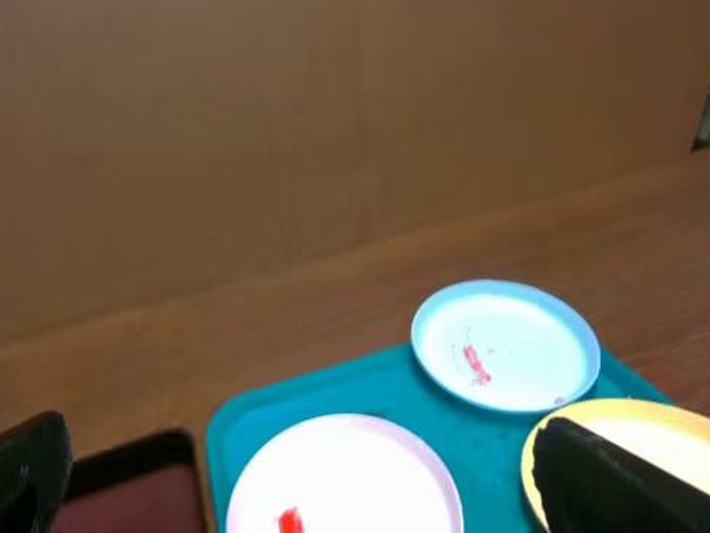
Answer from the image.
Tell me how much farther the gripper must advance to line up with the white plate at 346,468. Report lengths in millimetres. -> 239 millimetres.
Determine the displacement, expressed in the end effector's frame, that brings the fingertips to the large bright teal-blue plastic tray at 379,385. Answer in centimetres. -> Right: 8.2 centimetres, then down: 26.9 centimetres, then forward: 33.9 centimetres.
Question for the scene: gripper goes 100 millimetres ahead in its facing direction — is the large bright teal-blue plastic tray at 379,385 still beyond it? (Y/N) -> Y.
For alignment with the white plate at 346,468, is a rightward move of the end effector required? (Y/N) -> Y.
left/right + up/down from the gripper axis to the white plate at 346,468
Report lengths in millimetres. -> Right: 39 millimetres, then down: 281 millimetres.
